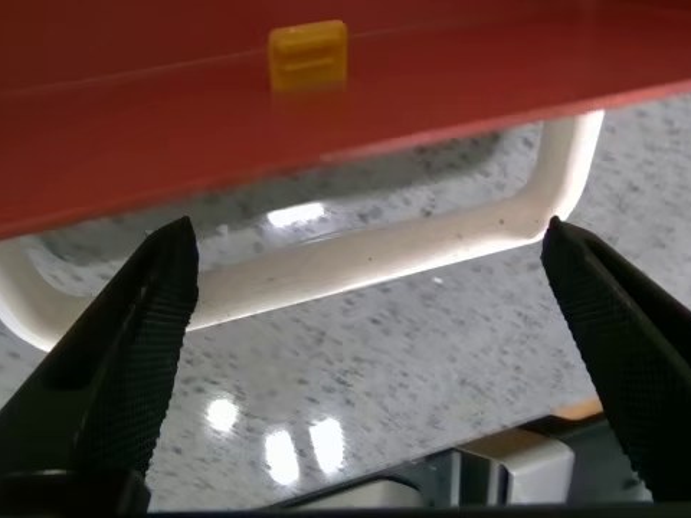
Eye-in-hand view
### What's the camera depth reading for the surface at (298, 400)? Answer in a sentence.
It's about 19.0 centimetres away.

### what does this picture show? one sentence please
a close-up from a gripper with two dark fingers over a speckled grey countertop, with a red object that has a small yellow piece on it and a white bar curving below it.

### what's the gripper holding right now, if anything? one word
nothing

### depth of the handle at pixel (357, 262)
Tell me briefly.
14.0 centimetres, roughly.

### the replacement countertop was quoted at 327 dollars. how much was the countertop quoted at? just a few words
327 dollars

